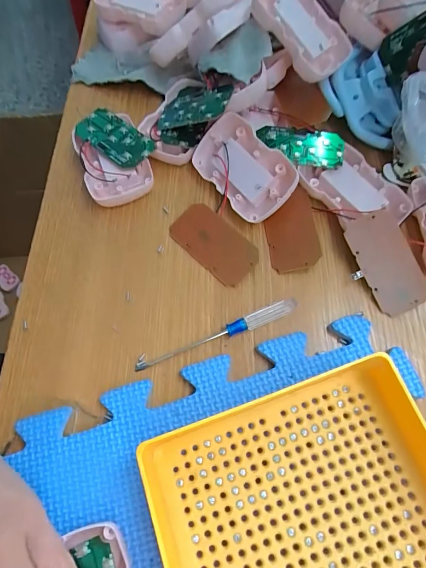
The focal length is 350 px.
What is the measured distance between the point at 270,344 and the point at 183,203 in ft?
0.46

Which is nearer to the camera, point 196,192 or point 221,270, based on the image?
point 221,270

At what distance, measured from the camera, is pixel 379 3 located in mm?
294

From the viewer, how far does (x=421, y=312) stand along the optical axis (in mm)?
254

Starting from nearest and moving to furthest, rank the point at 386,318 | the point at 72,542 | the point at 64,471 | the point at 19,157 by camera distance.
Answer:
the point at 72,542 < the point at 64,471 < the point at 386,318 < the point at 19,157

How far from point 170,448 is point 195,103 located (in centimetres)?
26.7

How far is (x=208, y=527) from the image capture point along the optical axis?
190mm

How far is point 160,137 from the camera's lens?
1.023 ft

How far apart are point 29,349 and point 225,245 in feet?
0.54

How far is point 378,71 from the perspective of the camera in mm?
295

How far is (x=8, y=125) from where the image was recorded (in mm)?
654

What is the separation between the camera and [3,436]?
22.9cm

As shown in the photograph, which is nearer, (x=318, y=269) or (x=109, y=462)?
(x=109, y=462)

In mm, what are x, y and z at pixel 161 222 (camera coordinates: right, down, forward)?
(-42, -50, 290)

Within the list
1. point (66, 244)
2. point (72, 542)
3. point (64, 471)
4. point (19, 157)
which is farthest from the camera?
point (19, 157)

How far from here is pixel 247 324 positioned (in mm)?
249

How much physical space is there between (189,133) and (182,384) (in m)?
0.20

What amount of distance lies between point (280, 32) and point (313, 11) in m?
0.05

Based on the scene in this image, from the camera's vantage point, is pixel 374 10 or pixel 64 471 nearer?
pixel 64 471

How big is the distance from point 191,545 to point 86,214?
9.76 inches

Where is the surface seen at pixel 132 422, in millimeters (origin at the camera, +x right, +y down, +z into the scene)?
(-51, 88, 223)

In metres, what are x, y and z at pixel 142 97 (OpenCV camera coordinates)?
(-0.071, -0.186, 0.350)

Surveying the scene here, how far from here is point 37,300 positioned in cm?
26.8
